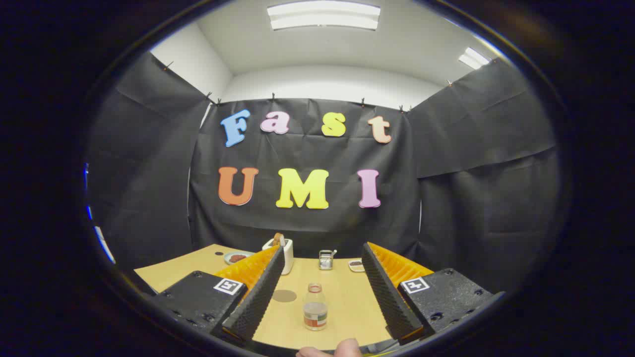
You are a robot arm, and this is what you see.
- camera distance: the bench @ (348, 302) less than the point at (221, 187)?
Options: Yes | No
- Yes
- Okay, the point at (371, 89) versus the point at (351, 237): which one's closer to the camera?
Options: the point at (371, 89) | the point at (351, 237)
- the point at (351, 237)
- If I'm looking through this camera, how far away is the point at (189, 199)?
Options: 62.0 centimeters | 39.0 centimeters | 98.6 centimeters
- 98.6 centimeters
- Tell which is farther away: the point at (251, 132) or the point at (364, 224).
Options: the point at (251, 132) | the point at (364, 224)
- the point at (251, 132)
